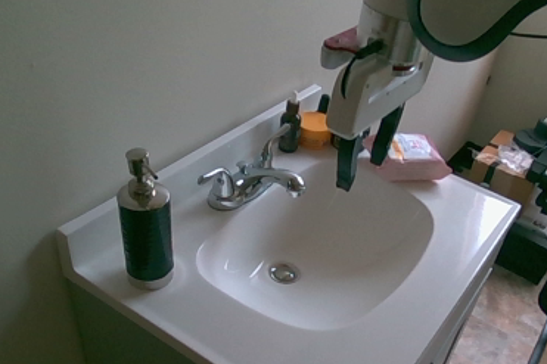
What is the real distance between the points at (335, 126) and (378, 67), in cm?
7.9
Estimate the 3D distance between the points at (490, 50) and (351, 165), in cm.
23.9
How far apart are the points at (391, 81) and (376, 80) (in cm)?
5.0
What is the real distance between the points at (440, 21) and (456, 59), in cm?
4.1
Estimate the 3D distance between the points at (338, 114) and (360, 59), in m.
0.06
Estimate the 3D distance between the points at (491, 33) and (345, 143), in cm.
23.8
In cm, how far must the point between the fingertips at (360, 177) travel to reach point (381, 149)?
4.9
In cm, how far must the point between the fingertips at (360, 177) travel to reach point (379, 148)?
5.0
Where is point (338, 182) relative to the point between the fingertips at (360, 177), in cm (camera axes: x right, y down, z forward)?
-3.1, 1.1, -3.9
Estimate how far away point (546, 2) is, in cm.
47.3
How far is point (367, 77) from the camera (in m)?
0.61
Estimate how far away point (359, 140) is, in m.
0.69
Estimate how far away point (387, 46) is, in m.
0.63
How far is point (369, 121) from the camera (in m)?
0.67
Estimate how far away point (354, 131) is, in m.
0.65
